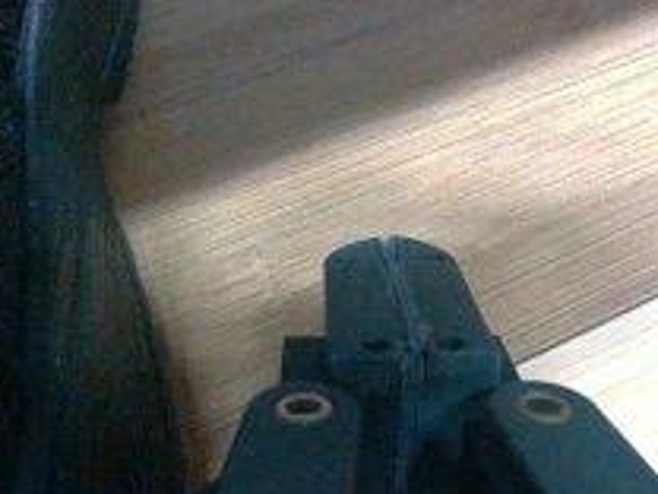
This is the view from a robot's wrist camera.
1. which one closer to camera, the spot at (479,172) or the spot at (574,435)?
That would be the spot at (574,435).
2. Based on this photo, what's the distance between the spot at (574,435) and the spot at (479,172) in centimetres? A rough figure will do.
That's roughly 8 centimeters.
3. How far is the spot at (548,429) from me, looking through this camera in centimetres? A rough figure will do.
Approximately 7 centimeters.
4. Report the depth value at the spot at (431,83). Report lengths in centimetres. A rough figure will do.
The camera is 15 centimeters from the spot at (431,83).
5. Report the depth value at the spot at (393,182). Report lengths in centimetres. A rough figure will do.
13 centimeters from the camera.
6. the depth at the spot at (419,245) in centimetres? A rough figure will do.
Depth: 10 centimeters.
7. So is the spot at (371,210) further from the camera than 30 centimeters, would you say?
Nope.
